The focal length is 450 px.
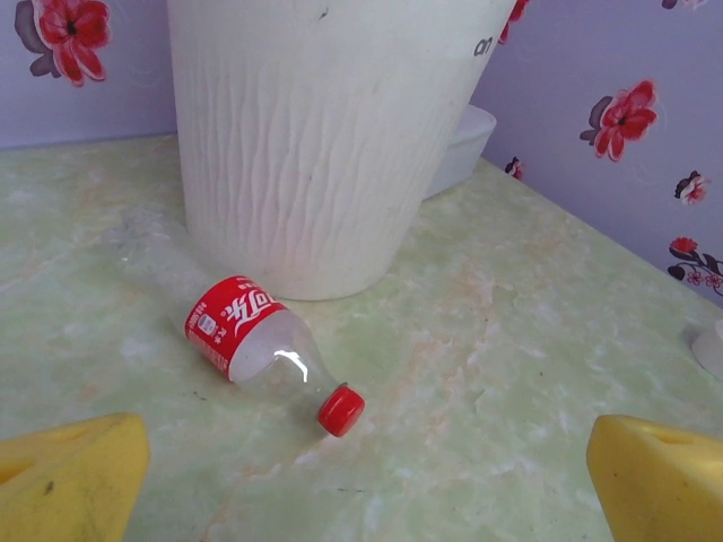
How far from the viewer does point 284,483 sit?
27.6 centimetres

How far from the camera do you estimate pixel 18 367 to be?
28.9 centimetres

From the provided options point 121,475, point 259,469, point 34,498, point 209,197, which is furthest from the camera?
point 209,197

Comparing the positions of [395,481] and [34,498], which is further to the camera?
[395,481]

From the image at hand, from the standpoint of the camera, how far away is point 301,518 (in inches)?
10.36

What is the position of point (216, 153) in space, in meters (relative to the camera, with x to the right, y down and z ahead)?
(-0.100, -0.081, 0.306)

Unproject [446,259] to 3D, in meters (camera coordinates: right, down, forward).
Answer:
(0.097, -0.013, 0.507)

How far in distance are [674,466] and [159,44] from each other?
0.63m

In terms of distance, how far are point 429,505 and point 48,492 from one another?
0.878 feet

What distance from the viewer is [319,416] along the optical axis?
0.914 feet

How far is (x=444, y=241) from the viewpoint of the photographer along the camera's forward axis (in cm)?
53.5

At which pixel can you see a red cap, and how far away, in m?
(341, 409), 0.275 m

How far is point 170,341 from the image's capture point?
334 millimetres

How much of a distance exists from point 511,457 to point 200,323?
24.5 centimetres

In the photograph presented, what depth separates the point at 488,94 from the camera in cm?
80.3

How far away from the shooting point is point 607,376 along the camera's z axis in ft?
1.39

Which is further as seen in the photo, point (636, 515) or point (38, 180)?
point (38, 180)

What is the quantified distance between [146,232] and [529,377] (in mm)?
350
